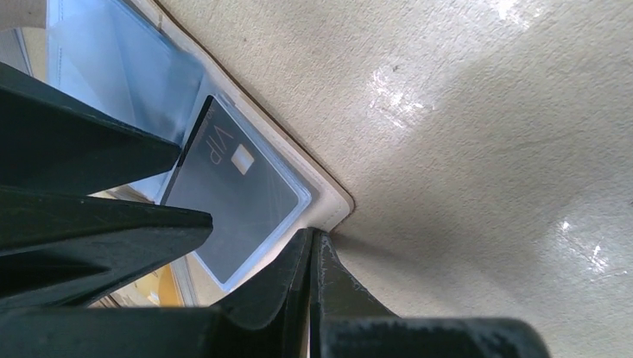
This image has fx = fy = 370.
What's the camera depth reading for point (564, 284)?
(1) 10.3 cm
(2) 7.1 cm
1
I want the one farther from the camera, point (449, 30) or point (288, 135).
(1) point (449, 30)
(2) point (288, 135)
2
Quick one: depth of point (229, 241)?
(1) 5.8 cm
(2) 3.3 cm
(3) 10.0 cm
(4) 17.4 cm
4
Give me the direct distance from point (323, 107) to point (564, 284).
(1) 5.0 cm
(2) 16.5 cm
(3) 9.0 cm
3
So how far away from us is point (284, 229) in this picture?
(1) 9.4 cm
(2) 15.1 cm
2
